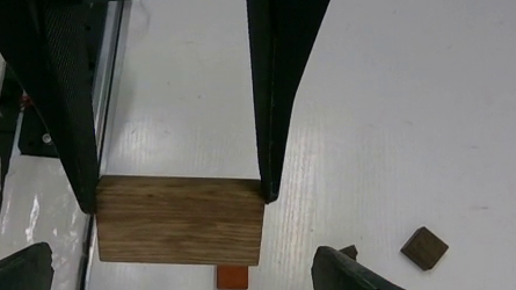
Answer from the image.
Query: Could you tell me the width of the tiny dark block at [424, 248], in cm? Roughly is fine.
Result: 3 cm wide.
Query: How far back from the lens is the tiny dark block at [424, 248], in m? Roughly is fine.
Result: Roughly 0.43 m from the viewpoint.
